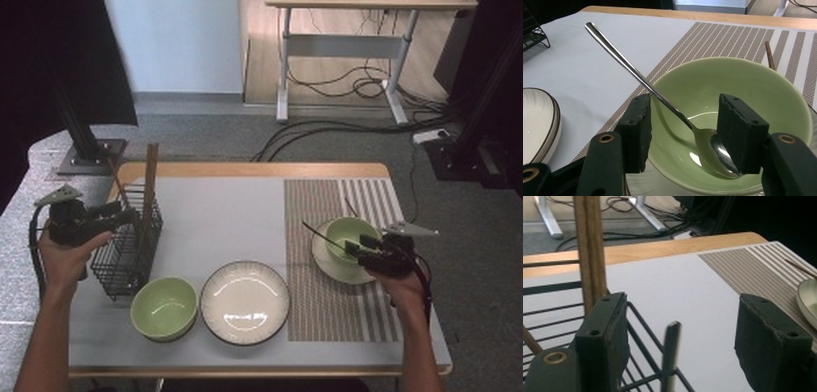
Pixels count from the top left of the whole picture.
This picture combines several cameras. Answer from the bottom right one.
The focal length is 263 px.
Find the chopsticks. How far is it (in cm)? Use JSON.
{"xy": [588, 240], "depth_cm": 18.6}
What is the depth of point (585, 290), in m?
0.187
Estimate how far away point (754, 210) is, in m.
1.660
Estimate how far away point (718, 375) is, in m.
0.334
